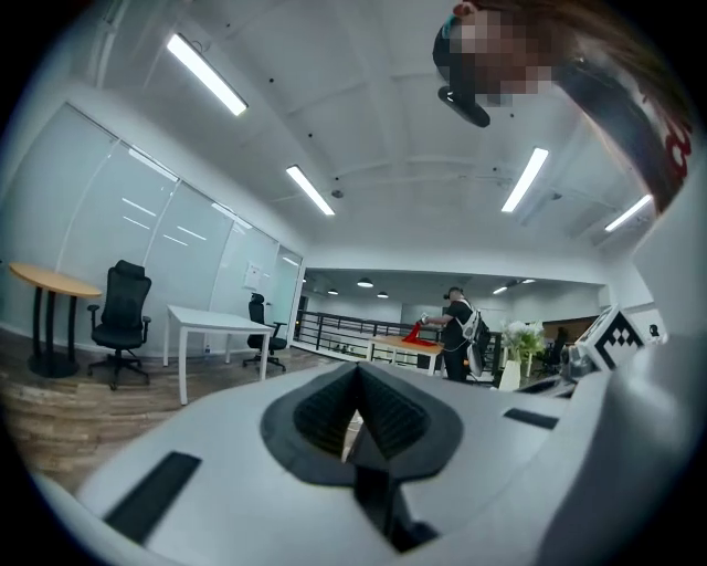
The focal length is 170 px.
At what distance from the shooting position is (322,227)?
4.295 m

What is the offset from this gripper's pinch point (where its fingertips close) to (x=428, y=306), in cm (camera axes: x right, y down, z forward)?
(243.2, 76.3, 510.9)

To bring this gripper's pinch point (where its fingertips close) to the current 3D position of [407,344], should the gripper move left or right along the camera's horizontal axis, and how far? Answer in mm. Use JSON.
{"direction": "right", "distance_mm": 688}

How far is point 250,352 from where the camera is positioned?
2563 millimetres

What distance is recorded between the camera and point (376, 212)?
3837 mm

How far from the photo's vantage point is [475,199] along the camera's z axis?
2.726 m

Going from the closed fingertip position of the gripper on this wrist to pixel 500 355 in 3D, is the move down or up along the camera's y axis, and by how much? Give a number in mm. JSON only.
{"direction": "down", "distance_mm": 1306}

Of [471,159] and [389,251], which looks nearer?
[471,159]

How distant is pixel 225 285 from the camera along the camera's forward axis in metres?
2.222

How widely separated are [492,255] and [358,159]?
10.254 ft

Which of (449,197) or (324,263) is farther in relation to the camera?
(324,263)

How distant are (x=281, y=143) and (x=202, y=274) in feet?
7.629

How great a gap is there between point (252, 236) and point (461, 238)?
403.4cm

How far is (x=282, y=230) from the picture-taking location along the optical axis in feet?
10.871

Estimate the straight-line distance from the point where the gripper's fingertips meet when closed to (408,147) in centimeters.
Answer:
308.1

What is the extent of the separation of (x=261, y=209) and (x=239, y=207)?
47.8 centimetres

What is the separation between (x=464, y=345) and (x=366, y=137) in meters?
3.289

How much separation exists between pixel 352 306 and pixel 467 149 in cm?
499.8

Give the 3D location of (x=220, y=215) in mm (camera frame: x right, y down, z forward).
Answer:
(-2045, -1027, 2040)

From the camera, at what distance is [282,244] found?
3.351 meters

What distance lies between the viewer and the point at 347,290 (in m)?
5.692

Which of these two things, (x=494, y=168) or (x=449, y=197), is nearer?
(x=494, y=168)

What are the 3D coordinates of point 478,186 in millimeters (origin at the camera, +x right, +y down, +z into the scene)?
(2309, -1782, 2413)

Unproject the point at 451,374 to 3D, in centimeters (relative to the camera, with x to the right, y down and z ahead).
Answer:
(124.4, 118.4, 180.4)

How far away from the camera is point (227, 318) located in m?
1.645

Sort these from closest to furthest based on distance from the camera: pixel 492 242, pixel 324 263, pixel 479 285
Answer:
pixel 492 242 → pixel 324 263 → pixel 479 285

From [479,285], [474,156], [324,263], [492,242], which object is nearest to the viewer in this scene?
[474,156]
